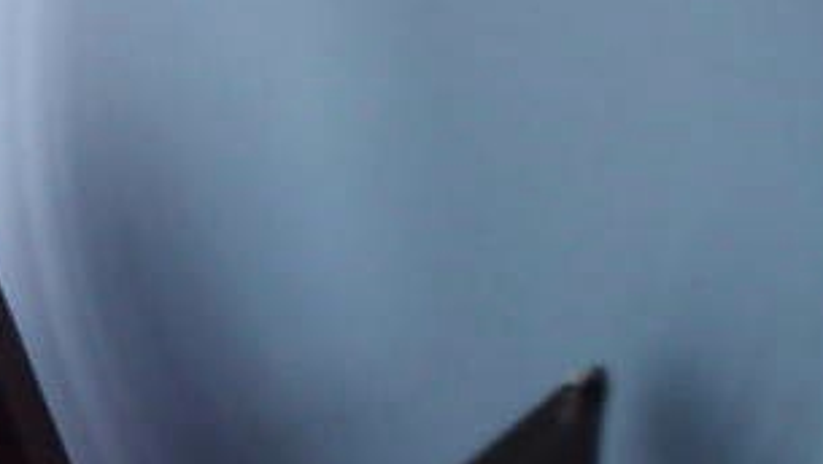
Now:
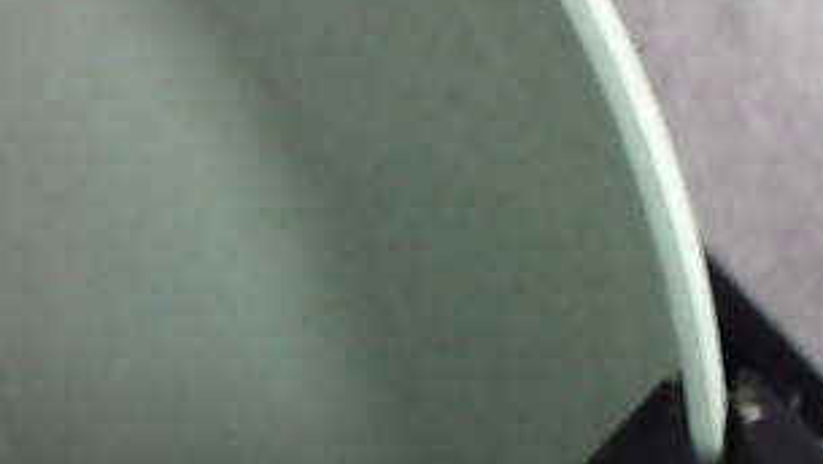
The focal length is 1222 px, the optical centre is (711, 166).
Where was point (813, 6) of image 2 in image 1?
out of view
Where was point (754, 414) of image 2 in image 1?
on the gripper
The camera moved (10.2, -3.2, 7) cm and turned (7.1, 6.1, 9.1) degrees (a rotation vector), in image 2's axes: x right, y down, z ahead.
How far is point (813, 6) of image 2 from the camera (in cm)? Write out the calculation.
Same point in image 1: out of view, so can't triangulate
Depth ≈ 71.4 cm
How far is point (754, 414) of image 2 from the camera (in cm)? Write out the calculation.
Same point in image 1: it moves with the camera, so can't triangulate
Depth ≈ 11.8 cm
